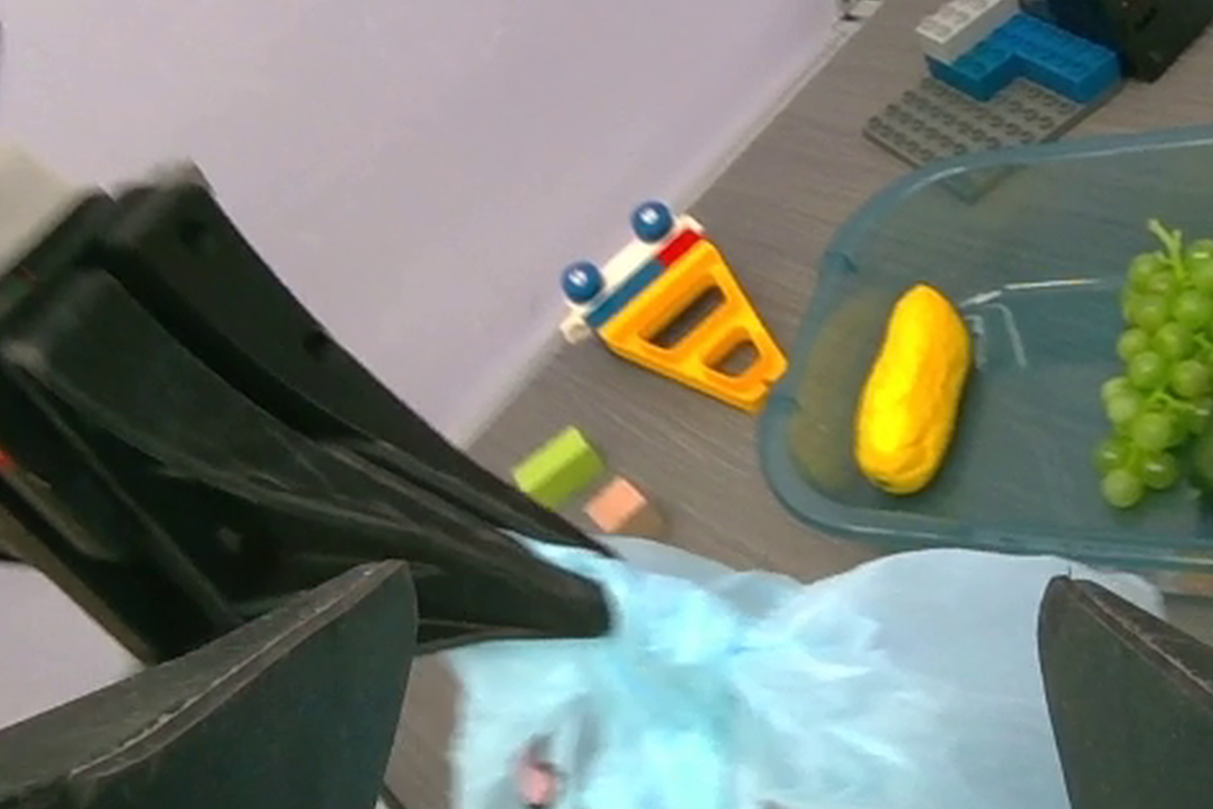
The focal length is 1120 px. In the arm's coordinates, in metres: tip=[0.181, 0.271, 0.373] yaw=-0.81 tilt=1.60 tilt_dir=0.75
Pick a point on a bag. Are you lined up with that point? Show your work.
Bag: pixel (825, 717)
Going straight down, the gripper lands: below the picture
Offset right in the picture: about -0.010 m
Offset up in the picture: about 0.019 m
Picture right, in the arm's axes = (cos(yaw), sin(yaw)) = (cos(-0.81), sin(-0.81)) = (0.689, -0.724)
Picture up, in the arm's axes = (-sin(yaw), cos(yaw)) = (0.724, 0.689)
Move = offset right * picture right + offset up * picture up = -0.010 * (0.689, -0.724) + 0.019 * (0.724, 0.689) = (0.007, 0.020) m
Target = tip + move = (0.181, 0.271) + (0.007, 0.020) = (0.188, 0.291) m
Length of the move = sqrt(0.007^2 + 0.020^2) = 0.021 m
Lined up (within 0.02 m)? 0.021 >= 0.02, so no
